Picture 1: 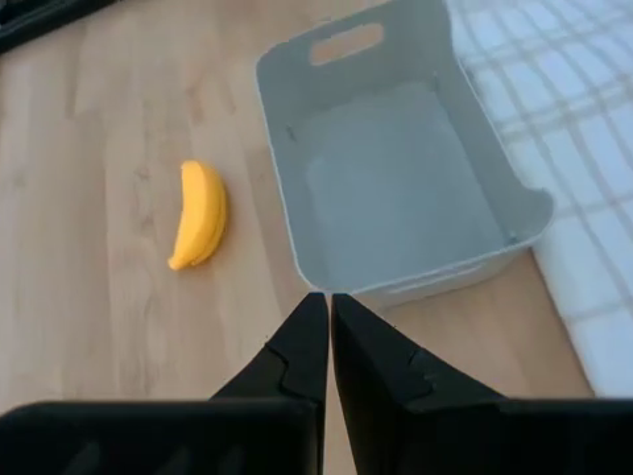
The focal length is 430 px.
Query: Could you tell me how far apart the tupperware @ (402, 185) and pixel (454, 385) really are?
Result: 0.273 m.
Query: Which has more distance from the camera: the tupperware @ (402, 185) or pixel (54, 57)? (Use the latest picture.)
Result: Pixel (54, 57).
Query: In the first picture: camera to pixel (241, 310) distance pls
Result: 0.317 m.
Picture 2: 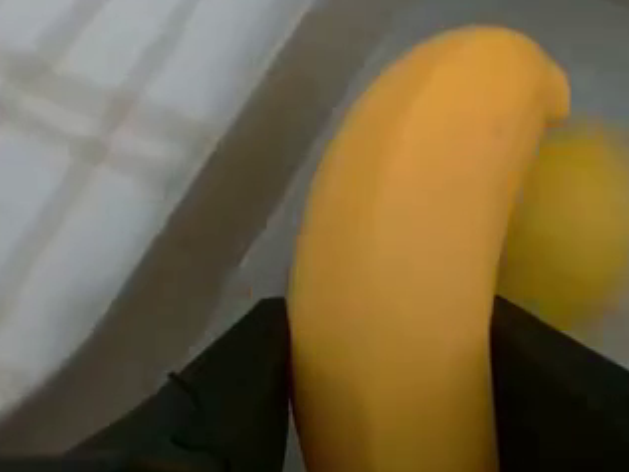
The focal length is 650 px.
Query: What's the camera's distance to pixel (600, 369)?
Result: 0.075 m.
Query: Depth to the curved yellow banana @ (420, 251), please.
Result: 0.091 m.
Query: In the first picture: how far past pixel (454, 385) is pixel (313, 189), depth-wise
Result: 0.278 m.
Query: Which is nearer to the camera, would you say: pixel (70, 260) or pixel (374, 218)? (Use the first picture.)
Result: Pixel (374, 218).
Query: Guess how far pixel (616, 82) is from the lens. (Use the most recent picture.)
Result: 0.177 m.
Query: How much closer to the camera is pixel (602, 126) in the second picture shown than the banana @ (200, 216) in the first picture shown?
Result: 0.146 m.
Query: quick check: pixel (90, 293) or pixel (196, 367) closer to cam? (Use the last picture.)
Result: Pixel (196, 367).
